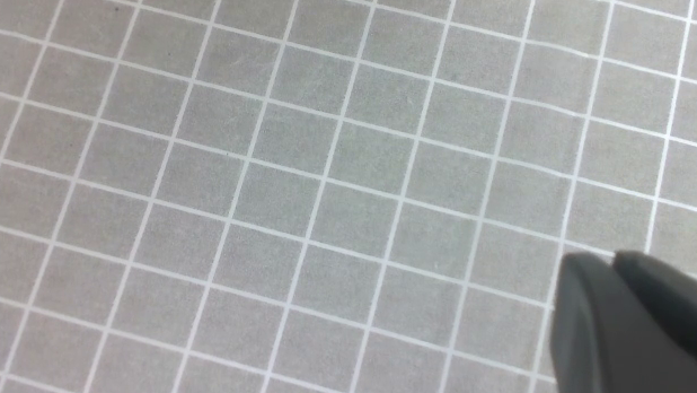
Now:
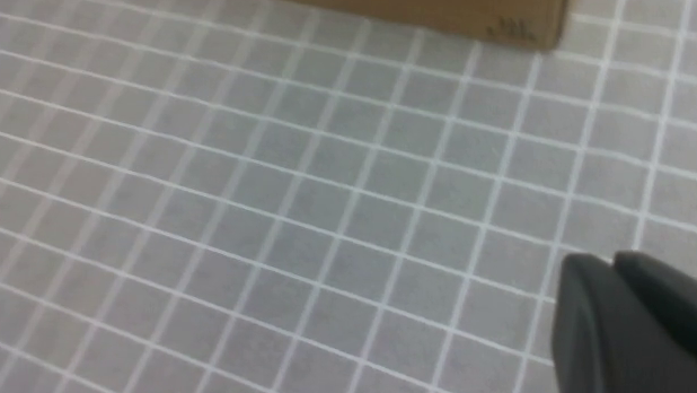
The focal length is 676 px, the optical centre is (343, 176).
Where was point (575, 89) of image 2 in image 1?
[501, 20]
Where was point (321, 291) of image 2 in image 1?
[213, 293]
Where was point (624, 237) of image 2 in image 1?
[554, 206]
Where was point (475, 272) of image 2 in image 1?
[392, 257]
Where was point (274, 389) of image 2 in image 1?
out of view
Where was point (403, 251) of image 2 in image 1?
[307, 235]
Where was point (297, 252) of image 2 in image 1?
[178, 243]
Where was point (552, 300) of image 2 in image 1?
[478, 287]
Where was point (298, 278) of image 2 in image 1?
[182, 276]
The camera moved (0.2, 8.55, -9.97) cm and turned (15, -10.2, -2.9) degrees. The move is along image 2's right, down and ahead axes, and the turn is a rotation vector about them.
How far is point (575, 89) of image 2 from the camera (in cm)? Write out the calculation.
In image 1: (501, 20)
Lens distortion: small
Without the rotation = (501, 20) rotated by (-15, 10.2, 2.9) degrees = (633, 208)
Parallax in y = 208 - 89 = 119 px
Pixels from centre = 208 - 176 = 32 px
Depth = (focal length * move down - pixels from centre * move ahead) / parallax = (676 * 8.55 - 32 * (-9.97)) / 119 = (5779.8 - (-319.04)) / 119 = 6098.84 / 119 = 51.3 cm
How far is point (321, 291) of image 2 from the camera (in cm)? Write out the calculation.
In image 1: (213, 293)
Lens distortion: small
Without the rotation = (213, 293) rotated by (-15, 10.2, 2.9) degrees = (319, 480)
Parallax in y = 480 - 291 = 189 px
Pixels from centre = 480 - 176 = 304 px
Depth = (focal length * move down - pixels from centre * move ahead) / parallax = (676 * 8.55 - 304 * (-9.97)) / 189 = (5779.8 - (-3030.88)) / 189 = 8810.68 / 189 = 46.6 cm
